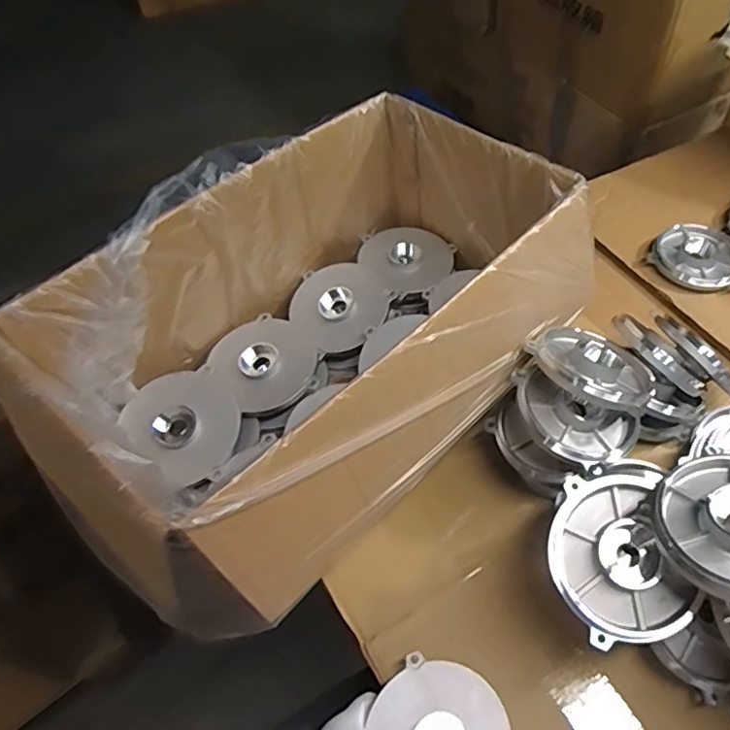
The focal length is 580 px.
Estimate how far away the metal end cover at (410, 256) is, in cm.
70.0
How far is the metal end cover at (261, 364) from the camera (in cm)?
60.0
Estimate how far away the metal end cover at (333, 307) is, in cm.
64.8
